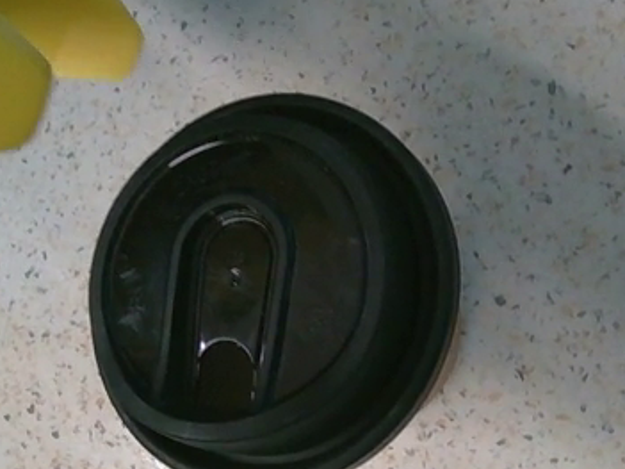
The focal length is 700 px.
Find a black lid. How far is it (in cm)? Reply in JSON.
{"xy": [273, 291], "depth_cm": 13.9}
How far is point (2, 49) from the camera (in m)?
0.100
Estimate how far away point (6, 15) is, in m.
0.178
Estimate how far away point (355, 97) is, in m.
0.260
